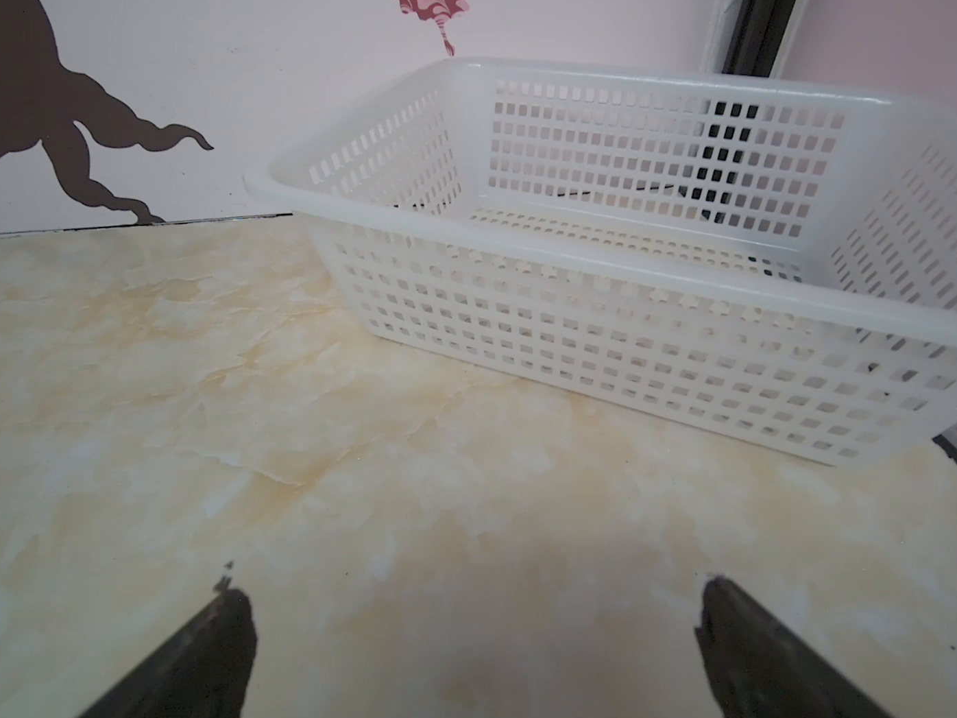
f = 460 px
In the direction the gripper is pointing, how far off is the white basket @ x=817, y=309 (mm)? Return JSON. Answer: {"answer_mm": 84}
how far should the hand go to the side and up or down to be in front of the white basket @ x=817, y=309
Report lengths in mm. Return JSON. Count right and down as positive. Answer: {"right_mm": 112, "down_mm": -31}
